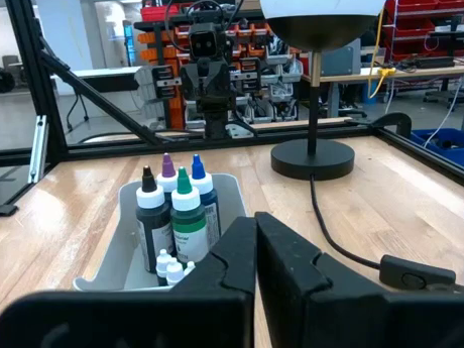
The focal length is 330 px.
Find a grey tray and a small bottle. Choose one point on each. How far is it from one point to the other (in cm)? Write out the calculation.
Grey tray: pixel (123, 275), depth: about 34.2 cm
Small bottle: pixel (188, 218), depth: about 32.0 cm
Difference in the image plane: about 9.5 cm
Depth difference = 34.2 - 32.0 = 2.2 cm
Straight-line distance = sqrt(difference in the image plane^2 + depth difference^2) = sqrt(9.5^2 + 2.2^2) = 9.8 cm
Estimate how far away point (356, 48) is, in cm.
213.7
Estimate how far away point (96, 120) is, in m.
3.540
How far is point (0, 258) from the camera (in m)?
0.407
